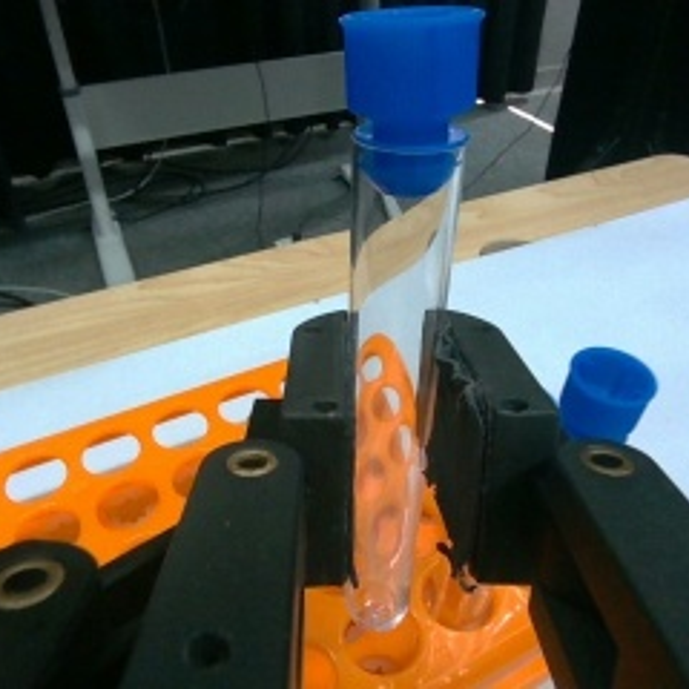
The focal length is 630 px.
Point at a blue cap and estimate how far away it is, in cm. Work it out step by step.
Pixel: (610, 388)
Endpoints: (564, 391), (650, 397)
Size in pixels = sqrt((650 - 564)^2 + (397 - 391)^2) = 86 px
Physical size: about 1.5 cm
Depth = focal length * physical size / size in pixels = 630 * 1.5 / 86 = 11.0 cm
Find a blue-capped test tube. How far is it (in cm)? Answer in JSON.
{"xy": [411, 44], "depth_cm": 5.7}
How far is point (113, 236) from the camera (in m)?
1.594
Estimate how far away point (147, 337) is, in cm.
34.9
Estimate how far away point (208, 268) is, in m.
0.409
